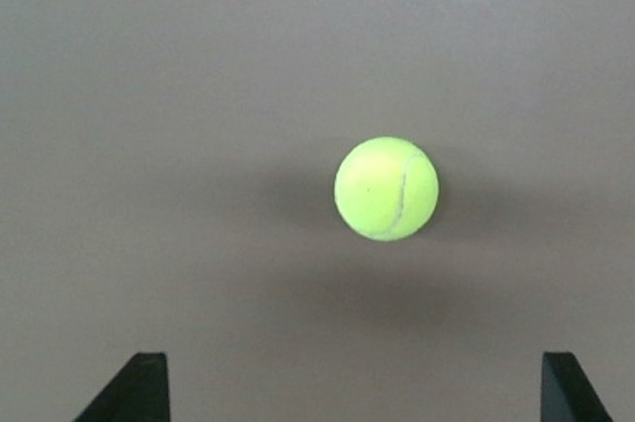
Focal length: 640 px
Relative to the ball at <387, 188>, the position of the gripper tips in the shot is lower.
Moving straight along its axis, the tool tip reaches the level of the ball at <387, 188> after 22 cm.
